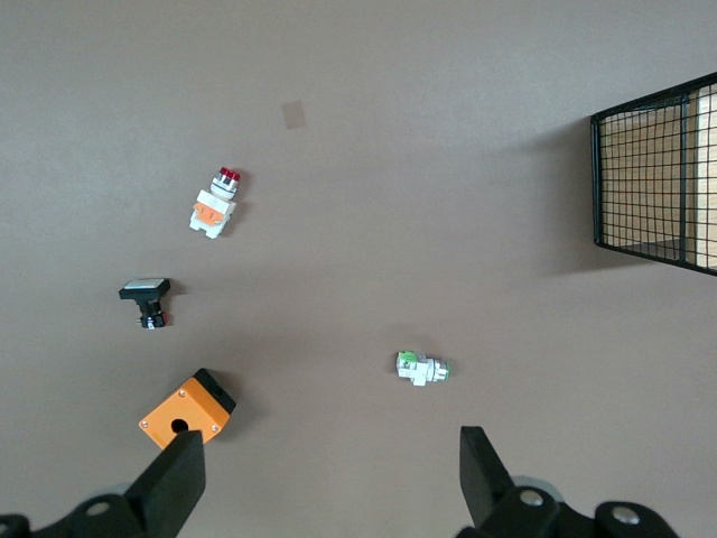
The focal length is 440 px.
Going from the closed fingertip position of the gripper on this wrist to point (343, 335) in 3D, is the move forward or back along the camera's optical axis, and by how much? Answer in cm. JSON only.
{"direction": "forward", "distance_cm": 40.0}

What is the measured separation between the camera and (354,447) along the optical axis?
0.595m

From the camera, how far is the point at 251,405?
0.586 metres

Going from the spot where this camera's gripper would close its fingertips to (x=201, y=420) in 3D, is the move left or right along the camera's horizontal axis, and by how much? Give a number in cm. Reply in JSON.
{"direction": "left", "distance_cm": 18.3}

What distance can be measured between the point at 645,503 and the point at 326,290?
53.7 centimetres

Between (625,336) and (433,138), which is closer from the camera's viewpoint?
(433,138)

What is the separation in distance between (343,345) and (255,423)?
0.165 m

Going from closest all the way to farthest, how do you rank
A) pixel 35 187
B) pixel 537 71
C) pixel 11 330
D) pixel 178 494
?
pixel 178 494, pixel 537 71, pixel 35 187, pixel 11 330

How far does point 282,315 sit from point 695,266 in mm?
441

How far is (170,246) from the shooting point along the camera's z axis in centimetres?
54.6

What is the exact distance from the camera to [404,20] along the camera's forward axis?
491 millimetres

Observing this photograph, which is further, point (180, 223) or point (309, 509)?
point (309, 509)

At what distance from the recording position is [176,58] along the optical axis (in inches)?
19.79

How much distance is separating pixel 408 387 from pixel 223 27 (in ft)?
1.619

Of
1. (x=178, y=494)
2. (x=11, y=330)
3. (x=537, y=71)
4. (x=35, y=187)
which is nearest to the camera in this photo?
(x=178, y=494)

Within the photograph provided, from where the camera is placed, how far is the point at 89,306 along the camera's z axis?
0.563 metres

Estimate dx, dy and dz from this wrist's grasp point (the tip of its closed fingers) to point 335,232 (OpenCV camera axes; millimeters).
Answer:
(-22, -113, 375)

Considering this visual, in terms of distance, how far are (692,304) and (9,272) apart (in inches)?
34.52

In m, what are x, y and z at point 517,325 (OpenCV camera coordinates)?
(0.199, 0.066, 0.557)

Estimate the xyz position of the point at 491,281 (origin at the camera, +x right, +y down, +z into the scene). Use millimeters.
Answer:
(163, 10, 547)

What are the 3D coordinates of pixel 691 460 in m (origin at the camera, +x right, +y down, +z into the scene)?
(0.450, 0.254, 0.588)

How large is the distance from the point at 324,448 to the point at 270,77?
0.482 metres

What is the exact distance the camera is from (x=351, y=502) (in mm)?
611

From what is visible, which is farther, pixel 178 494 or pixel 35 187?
pixel 35 187

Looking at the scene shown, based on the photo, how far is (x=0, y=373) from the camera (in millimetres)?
582

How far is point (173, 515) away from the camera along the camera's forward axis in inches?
4.91

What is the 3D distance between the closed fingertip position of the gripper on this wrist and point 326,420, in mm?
447
